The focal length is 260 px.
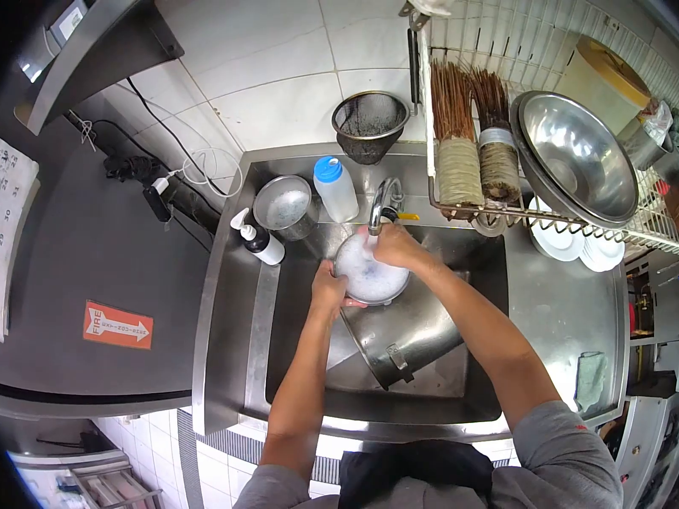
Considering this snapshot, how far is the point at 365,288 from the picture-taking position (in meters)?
0.509

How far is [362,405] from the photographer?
0.846 meters

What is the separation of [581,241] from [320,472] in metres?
1.604

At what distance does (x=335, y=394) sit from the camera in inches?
36.22

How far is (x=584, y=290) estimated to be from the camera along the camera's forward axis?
1.606 feet

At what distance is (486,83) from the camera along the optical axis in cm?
26.3

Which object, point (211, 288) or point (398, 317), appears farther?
point (398, 317)

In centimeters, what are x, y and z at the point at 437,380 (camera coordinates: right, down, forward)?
(35.6, 46.7, 83.5)

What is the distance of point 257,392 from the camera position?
603 mm

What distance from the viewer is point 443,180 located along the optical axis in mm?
254

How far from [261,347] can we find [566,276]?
86.5 cm

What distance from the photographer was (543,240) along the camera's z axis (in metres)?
0.498

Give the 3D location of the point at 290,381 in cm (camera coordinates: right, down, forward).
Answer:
(-8.1, 20.2, 37.8)

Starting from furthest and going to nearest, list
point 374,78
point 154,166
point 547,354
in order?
point 154,166 → point 547,354 → point 374,78

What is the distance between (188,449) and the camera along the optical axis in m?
1.331

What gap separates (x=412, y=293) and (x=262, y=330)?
408 millimetres

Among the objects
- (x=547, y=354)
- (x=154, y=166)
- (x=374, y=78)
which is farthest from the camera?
(x=154, y=166)

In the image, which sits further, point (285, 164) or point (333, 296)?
point (285, 164)

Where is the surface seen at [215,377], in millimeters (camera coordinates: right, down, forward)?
(-287, 271, 493)

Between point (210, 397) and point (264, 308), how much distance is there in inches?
11.03

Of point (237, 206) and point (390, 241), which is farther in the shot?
point (237, 206)

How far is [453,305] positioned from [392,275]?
0.167 metres

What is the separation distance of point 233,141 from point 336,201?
12.67 inches
